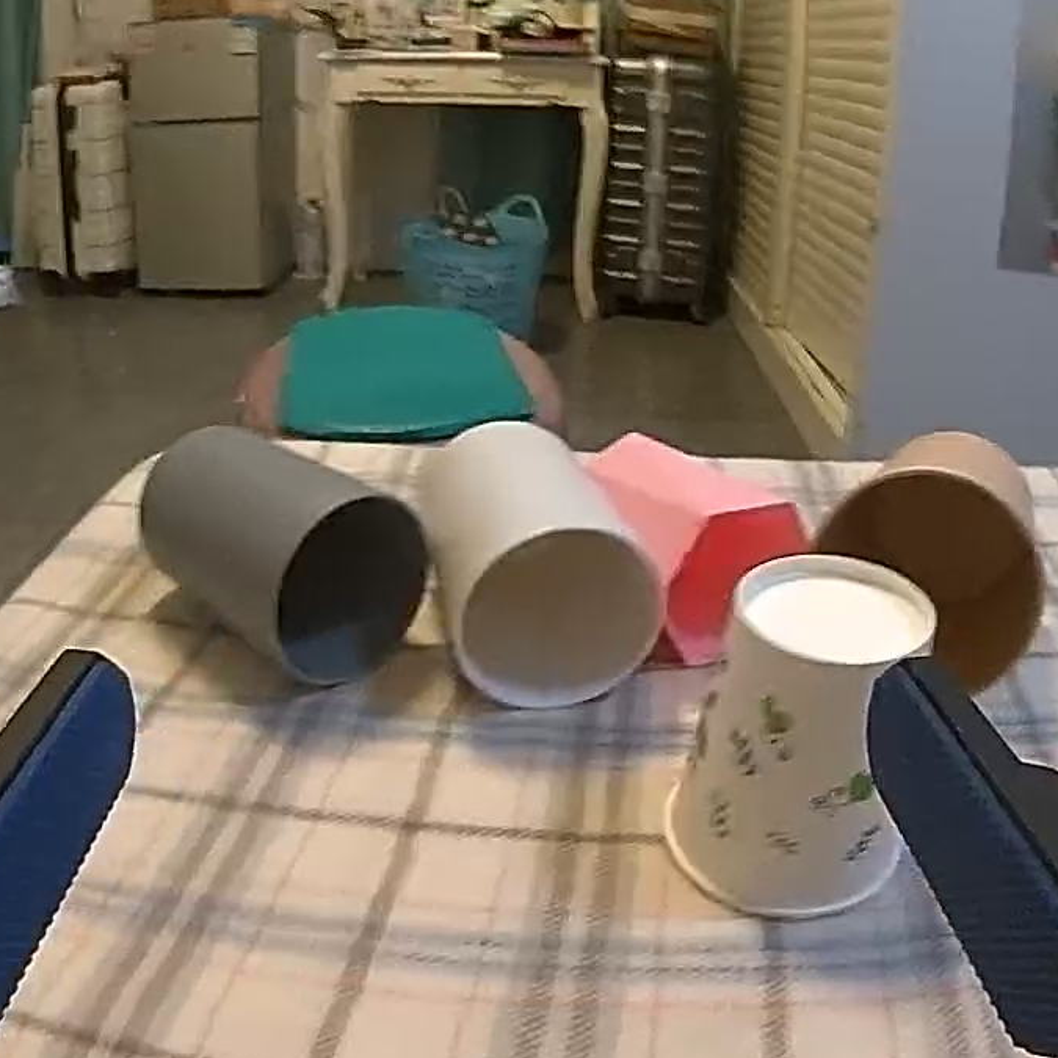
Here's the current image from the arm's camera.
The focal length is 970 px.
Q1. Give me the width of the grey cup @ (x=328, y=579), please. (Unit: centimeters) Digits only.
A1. 6.4

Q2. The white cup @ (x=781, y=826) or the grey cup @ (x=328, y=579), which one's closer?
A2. white cup

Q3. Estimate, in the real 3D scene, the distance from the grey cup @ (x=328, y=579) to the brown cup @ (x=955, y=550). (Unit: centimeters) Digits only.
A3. 25.4

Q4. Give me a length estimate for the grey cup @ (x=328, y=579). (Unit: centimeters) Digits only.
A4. 11.2

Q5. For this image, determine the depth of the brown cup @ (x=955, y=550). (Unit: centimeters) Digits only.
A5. 36.3

